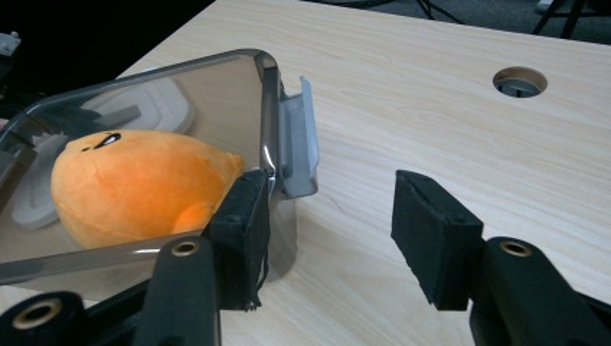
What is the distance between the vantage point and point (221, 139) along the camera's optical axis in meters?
0.31

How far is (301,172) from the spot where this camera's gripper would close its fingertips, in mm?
76

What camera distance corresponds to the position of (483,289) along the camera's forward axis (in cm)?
7.0

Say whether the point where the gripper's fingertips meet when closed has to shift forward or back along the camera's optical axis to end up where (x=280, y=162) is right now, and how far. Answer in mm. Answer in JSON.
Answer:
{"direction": "forward", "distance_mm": 68}

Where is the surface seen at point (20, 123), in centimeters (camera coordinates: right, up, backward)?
(-23.7, 4.1, -26.0)

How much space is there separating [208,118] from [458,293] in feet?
0.86

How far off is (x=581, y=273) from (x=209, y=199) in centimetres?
27.3

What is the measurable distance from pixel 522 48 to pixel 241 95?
0.33m

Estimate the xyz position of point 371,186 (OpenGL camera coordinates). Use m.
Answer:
(0.063, -0.013, -0.299)

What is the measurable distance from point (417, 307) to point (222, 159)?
0.20 meters

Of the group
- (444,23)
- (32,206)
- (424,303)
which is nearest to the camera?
(424,303)

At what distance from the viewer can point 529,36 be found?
1.208 feet

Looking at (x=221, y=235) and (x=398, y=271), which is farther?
(x=398, y=271)

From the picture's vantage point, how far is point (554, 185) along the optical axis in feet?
0.86

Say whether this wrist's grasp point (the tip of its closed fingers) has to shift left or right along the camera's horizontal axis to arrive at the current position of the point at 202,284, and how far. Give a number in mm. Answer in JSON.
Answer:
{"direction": "left", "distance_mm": 28}

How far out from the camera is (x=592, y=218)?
0.787ft

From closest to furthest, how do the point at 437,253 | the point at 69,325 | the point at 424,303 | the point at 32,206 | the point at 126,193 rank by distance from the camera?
the point at 69,325, the point at 437,253, the point at 126,193, the point at 424,303, the point at 32,206

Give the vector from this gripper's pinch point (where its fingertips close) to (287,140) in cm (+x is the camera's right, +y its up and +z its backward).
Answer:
(-2.0, 2.8, -9.2)

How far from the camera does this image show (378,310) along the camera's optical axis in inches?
9.30

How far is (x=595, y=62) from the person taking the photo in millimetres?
324

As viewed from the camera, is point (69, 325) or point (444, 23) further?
point (444, 23)

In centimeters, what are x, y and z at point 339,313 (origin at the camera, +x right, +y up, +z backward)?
(2.7, -10.9, -24.1)

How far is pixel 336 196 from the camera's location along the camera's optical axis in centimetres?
30.1

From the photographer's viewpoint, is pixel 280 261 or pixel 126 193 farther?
pixel 280 261

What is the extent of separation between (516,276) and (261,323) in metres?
0.23

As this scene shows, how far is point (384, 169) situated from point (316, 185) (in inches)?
5.61

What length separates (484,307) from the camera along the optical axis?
69 mm
